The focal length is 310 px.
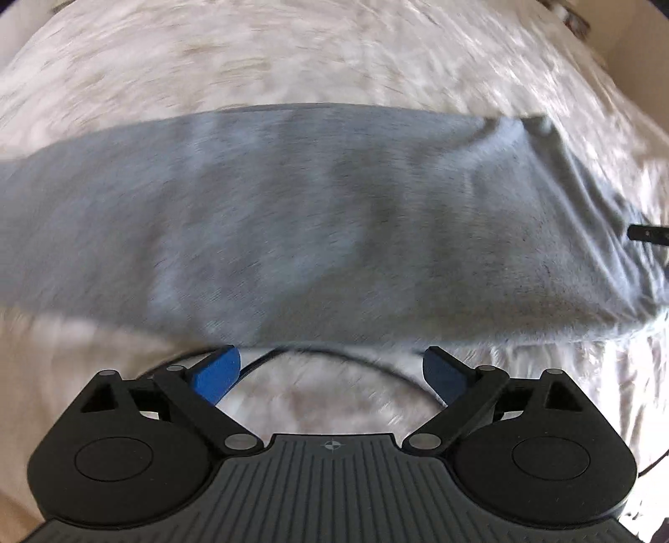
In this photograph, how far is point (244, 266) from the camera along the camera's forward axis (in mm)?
184

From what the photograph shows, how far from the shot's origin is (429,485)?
48mm

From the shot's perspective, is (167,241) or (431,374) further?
(167,241)

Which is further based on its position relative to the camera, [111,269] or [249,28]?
[249,28]

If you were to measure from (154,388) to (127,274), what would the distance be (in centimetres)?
11.9

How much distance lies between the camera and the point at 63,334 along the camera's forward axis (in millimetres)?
147

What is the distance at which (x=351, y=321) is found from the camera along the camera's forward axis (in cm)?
18.3

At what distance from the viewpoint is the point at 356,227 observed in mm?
203

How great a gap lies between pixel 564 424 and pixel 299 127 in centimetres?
25.5

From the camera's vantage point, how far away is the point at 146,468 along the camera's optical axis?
0.047 m

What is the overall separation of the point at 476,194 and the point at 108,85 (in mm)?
420

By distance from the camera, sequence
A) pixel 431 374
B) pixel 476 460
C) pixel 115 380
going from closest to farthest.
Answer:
pixel 476 460 → pixel 115 380 → pixel 431 374

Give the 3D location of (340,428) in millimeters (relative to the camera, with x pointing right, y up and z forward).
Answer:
(5, -78, 164)

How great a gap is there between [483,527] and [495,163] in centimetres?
30.9

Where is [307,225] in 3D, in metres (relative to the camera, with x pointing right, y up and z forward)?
(-0.016, 0.040, 0.198)

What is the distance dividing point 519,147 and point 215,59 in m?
0.365

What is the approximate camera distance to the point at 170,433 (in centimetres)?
6.0

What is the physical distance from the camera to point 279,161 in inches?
8.43

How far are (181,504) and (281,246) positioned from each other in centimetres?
16.4

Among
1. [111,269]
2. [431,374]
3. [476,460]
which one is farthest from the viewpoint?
[111,269]

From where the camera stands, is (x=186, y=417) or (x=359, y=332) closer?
(x=186, y=417)

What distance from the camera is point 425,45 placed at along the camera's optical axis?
347 millimetres

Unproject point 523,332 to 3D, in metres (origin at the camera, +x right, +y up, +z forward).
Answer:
(0.140, -0.032, 0.198)
